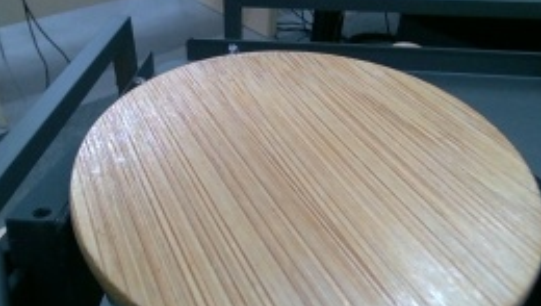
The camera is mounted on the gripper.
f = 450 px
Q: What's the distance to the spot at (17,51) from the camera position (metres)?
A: About 1.905 m.
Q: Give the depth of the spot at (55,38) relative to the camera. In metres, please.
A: About 2.035 m.
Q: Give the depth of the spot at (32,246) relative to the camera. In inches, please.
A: About 2.8 in.
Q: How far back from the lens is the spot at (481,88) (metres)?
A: About 0.325 m.
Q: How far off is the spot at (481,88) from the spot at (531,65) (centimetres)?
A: About 4.4 cm.
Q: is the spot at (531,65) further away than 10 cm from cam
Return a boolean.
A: True
